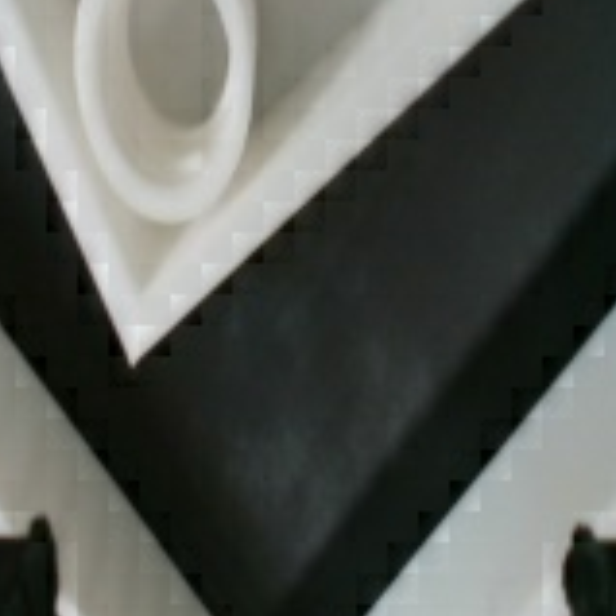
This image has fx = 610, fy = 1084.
i need the depth for pixel (273, 238)

~14.8 cm

Measure pixel (358, 79) to pixel (273, 238), straight line.

~4.1 cm

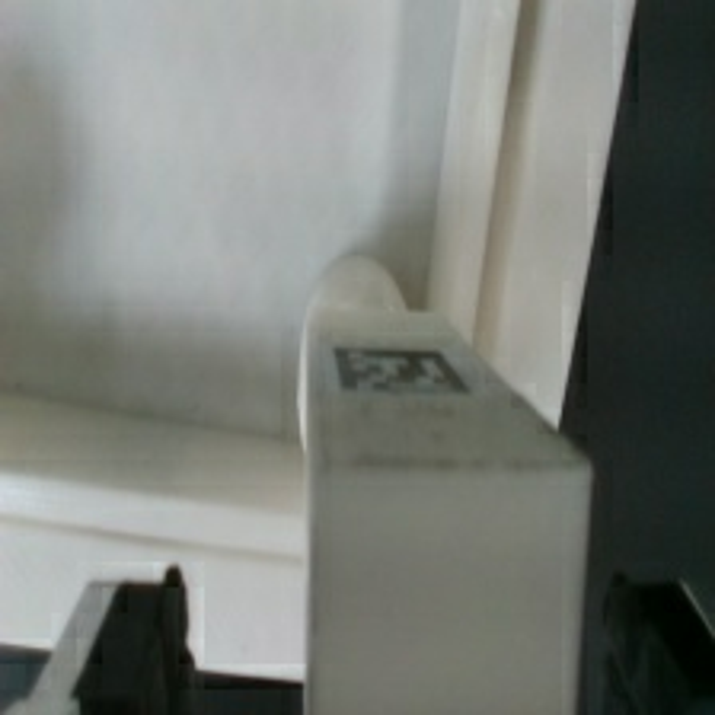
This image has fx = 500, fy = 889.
i need the depth for pixel (668, 320)

~16.5 cm

Measure pixel (668, 320) to pixel (282, 39), straight line.

~13.1 cm

